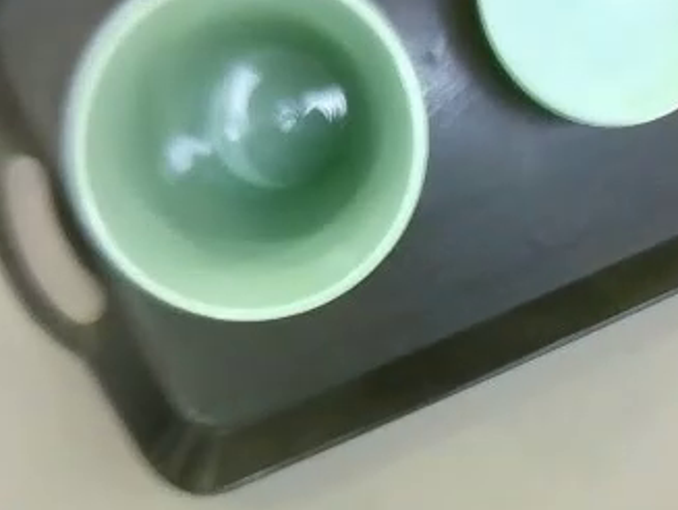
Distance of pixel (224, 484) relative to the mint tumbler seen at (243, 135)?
approx. 16.1 cm
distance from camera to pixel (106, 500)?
approx. 37.6 cm
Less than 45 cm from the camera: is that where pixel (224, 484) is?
yes
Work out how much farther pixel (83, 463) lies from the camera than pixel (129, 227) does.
approx. 17.6 cm
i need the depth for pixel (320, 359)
approx. 36.0 cm
